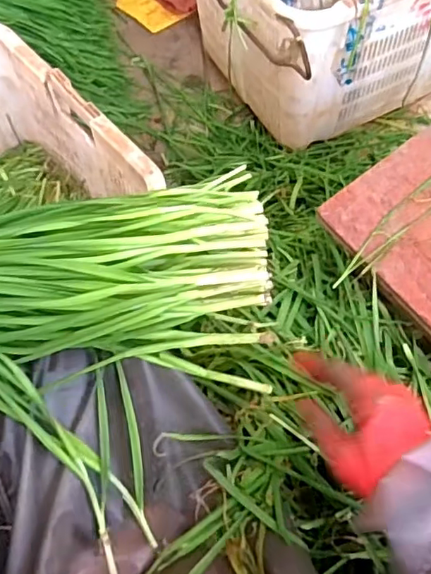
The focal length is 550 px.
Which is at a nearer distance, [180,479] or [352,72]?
[180,479]

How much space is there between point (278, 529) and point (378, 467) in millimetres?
126

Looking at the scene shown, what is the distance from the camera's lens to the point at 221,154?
1126 millimetres

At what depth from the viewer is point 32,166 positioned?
96.1 cm

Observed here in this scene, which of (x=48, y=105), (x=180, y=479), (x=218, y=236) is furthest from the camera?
(x=48, y=105)

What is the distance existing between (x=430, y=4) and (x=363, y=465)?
33.41 inches

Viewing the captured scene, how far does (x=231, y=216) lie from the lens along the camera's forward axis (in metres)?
0.39

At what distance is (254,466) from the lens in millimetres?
489

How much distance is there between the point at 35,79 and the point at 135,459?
0.59 m

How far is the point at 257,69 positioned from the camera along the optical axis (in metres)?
1.00

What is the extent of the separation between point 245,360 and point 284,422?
7.9 centimetres

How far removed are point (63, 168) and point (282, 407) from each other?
2.026 feet

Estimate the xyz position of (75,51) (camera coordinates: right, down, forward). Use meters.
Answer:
(-0.262, -0.444, 1.029)

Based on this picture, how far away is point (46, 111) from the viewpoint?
2.763 ft

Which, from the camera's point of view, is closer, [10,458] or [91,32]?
[10,458]

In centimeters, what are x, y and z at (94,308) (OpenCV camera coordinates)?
(-8.1, 1.4, 37.7)

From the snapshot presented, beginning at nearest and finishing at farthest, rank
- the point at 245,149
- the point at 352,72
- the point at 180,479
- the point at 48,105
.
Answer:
the point at 180,479 → the point at 48,105 → the point at 352,72 → the point at 245,149

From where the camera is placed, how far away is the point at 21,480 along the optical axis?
1.319ft

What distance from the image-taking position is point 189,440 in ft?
1.59

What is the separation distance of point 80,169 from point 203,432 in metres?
0.57

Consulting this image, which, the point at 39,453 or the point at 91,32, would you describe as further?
the point at 91,32

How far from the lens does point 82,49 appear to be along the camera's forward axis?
3.418 ft

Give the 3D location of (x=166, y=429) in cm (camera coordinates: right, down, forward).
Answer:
(-4.1, 12.0, 47.7)
